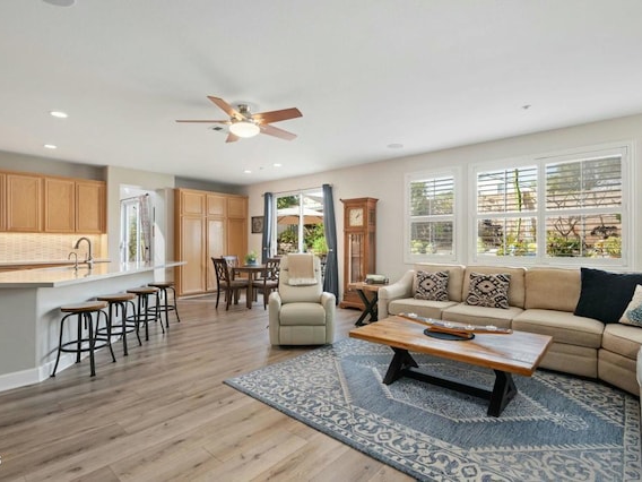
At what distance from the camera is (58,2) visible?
2084mm

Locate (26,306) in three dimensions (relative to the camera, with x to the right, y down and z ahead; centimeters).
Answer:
(-253, 56, 298)

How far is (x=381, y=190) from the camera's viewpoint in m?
6.31

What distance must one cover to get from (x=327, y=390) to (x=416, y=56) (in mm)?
2764

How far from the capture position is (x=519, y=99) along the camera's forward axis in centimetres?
360

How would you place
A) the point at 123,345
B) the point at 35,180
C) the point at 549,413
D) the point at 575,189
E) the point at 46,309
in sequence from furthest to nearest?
the point at 35,180
the point at 575,189
the point at 123,345
the point at 46,309
the point at 549,413

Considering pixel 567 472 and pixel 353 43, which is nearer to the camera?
pixel 567 472

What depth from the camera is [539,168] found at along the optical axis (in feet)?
15.5

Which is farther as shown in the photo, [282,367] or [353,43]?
[282,367]

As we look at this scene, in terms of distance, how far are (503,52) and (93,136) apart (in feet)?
16.2

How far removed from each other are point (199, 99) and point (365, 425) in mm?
3266

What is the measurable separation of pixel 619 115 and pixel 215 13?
450cm

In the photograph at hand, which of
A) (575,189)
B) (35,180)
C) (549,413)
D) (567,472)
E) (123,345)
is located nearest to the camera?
(567,472)

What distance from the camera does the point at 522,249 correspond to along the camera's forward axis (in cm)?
490

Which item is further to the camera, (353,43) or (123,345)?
(123,345)

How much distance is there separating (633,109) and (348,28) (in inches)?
139

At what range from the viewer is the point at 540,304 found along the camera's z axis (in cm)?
400

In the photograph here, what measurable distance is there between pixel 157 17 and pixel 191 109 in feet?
5.13

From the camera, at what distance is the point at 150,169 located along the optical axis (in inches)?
273

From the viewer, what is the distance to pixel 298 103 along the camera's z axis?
368 cm

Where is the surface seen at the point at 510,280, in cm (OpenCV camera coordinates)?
(226, 47, 427)

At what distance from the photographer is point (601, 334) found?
3137mm

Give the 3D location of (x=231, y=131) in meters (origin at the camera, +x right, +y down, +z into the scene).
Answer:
(-0.93, -1.13, 3.65)
